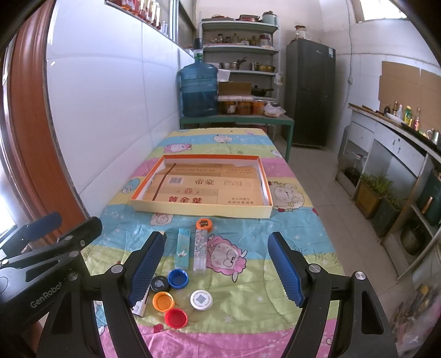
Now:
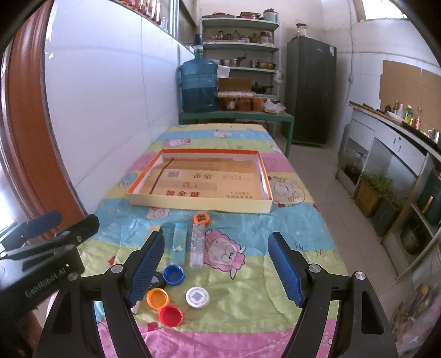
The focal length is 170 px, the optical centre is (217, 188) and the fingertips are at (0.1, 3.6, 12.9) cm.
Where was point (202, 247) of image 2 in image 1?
[205, 252]
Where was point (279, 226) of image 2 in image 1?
[279, 230]
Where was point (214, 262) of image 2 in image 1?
[216, 266]
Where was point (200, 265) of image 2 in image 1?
[203, 270]
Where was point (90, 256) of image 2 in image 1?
[95, 261]
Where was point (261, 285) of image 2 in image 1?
[261, 288]
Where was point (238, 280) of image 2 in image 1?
[239, 283]
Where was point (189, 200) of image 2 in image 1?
[191, 206]
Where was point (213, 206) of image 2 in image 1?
[215, 212]
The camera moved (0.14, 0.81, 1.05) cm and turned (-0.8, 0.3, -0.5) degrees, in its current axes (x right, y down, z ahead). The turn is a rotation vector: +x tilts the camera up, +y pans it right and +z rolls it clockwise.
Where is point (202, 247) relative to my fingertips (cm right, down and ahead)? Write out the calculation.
Same point in image 1: (205, 252)
Lens distortion: small
With the camera's turn undone = (205, 252) rotated by (0.8, -0.3, 0.5) degrees = (204, 249)
Shift in x = 204 - 202 = 2 px, too small to triangulate
Depth by eye ~ 24.6 cm
Right of the camera ~ -2.3 cm
Down from the camera ~ 8.9 cm
Offset = (right, down, depth) - fingertips = (-2.3, 8.9, 24.6) - (0.1, 3.6, 12.9) = (-2.4, 5.3, 11.7) cm
Would closing now pinch that exact spot? no
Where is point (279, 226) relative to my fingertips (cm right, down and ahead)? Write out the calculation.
Same point in image 1: (279, 230)
Lens distortion: small
With the camera's turn undone = (279, 230) rotated by (0.8, -0.3, 0.5) degrees = (277, 228)
Shift in x = 277 - 279 = -2 px, too small to triangulate
Depth by eye ~ 29.5 cm
Right of the camera ~ 11.5 cm
Down from the camera ~ 7.0 cm
Offset = (right, down, depth) - fingertips = (11.5, 7.0, 29.5) - (0.1, 3.6, 12.9) = (11.4, 3.4, 16.6) cm
Would closing now pinch that exact spot? no
